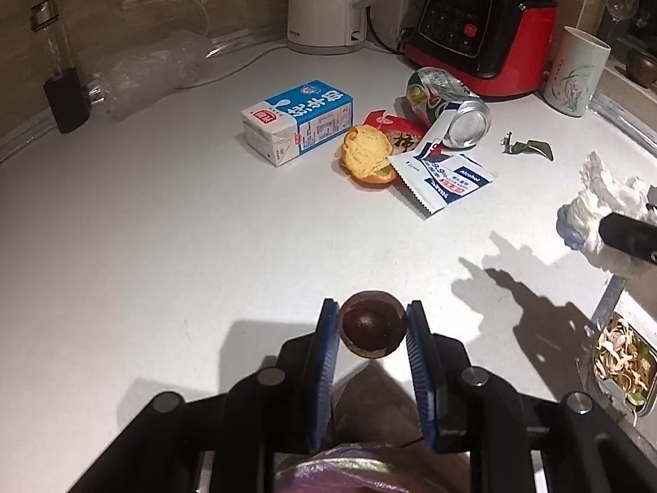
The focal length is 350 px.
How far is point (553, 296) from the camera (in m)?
0.259
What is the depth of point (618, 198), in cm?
15.5
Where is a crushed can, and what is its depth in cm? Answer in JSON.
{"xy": [450, 104], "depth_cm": 33.5}
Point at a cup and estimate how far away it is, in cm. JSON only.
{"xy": [575, 70], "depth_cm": 42.8}
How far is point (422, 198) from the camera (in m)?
0.300
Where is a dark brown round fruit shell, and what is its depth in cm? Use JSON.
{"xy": [372, 323], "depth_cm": 11.6}
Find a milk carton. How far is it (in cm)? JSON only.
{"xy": [298, 121], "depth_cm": 32.0}
